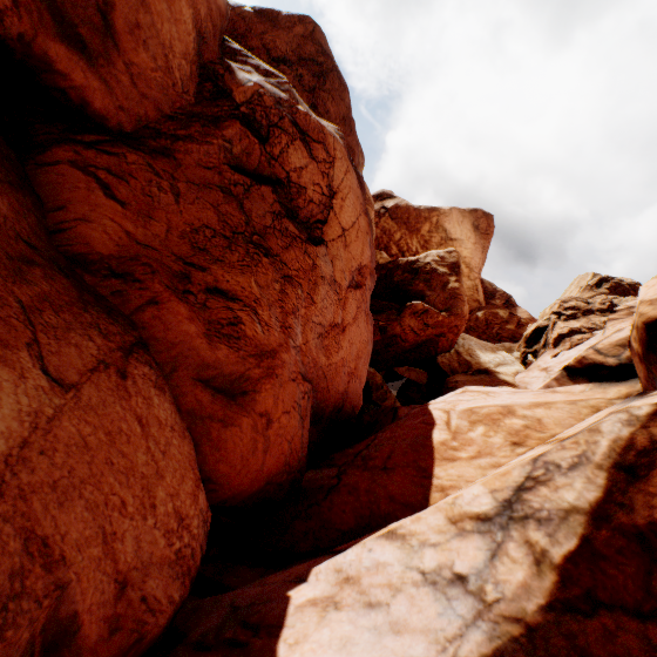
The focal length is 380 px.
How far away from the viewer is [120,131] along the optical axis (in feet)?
33.9

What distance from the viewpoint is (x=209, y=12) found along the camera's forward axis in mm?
13932

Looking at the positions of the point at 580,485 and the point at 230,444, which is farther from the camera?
the point at 230,444

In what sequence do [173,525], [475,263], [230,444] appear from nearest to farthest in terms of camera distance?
[173,525], [230,444], [475,263]

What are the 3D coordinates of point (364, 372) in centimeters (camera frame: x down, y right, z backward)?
(214, 178, -1853)

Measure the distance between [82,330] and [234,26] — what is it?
37.0 meters

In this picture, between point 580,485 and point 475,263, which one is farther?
point 475,263

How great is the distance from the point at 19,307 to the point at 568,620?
8.35m

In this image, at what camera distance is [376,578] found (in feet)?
20.1

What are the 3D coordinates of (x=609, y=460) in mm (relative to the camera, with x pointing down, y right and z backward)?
(1964, 4206, -5644)

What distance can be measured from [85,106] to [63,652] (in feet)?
36.2

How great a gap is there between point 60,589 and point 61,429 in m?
1.76

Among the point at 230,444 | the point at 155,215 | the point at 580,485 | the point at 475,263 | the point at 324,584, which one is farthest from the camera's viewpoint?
the point at 475,263

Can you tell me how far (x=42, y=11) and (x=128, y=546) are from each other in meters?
11.3

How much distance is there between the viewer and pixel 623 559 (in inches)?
195

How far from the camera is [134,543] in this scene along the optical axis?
5.30 meters

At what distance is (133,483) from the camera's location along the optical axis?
5.57 m

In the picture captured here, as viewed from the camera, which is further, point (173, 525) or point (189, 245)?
point (189, 245)

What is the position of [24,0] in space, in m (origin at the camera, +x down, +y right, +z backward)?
(-7.14, -6.61, -8.00)

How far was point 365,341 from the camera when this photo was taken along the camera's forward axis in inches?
712

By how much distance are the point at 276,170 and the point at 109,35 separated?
6.08 meters

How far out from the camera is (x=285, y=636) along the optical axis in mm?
5548

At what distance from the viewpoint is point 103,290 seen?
24.3 ft
